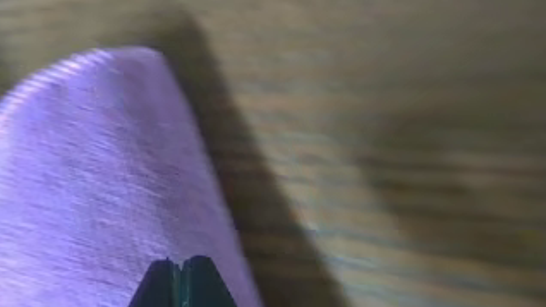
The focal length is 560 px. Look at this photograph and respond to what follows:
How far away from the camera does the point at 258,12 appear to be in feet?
0.524

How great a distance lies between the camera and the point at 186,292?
0.080 metres

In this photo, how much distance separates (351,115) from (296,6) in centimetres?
3.5

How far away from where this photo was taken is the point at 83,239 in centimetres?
14.4

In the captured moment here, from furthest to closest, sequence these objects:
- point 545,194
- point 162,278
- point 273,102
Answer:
point 273,102, point 545,194, point 162,278

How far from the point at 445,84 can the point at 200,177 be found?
0.213 feet

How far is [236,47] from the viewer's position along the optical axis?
6.33 inches

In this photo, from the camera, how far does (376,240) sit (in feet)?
0.475

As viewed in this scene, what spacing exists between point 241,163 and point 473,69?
0.206 ft

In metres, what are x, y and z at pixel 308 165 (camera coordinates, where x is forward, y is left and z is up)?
(0.151, -0.009, -0.003)

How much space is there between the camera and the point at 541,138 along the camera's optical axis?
0.137 metres

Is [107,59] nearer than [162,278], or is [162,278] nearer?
[162,278]

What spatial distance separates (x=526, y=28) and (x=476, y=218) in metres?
0.046

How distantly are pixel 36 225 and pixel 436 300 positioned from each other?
0.103 meters

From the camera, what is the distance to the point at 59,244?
0.147 m

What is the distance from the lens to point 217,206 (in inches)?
5.81

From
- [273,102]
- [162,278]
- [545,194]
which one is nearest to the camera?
[162,278]

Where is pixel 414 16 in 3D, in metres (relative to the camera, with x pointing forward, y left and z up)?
(0.147, -0.035, 0.035)

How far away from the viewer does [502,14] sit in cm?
14.1

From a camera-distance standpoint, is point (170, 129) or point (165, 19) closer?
point (170, 129)

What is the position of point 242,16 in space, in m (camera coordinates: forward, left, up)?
(0.161, 0.009, 0.040)

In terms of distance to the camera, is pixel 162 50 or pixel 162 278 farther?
pixel 162 50

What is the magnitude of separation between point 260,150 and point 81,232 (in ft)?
0.174
